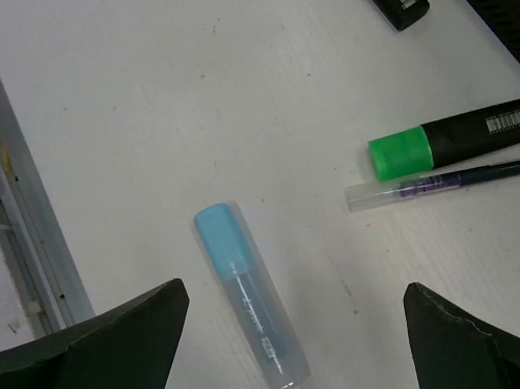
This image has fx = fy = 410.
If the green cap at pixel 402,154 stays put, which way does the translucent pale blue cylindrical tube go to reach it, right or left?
Right

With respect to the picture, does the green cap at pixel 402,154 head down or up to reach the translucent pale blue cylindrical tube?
Down

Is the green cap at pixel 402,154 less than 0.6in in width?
Nope

